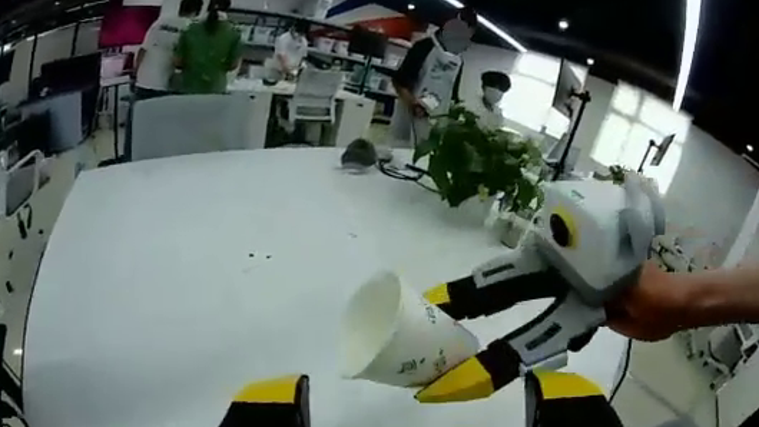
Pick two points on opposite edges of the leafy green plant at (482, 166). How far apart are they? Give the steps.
Real size ≈ 23.6 cm
Endpoints: (463, 203), (503, 129)
Apparent size = √((503 - 463)² + (203 - 129)²) = 84 px
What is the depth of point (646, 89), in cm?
371.4
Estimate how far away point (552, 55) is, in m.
4.775
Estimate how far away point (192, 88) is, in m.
1.495
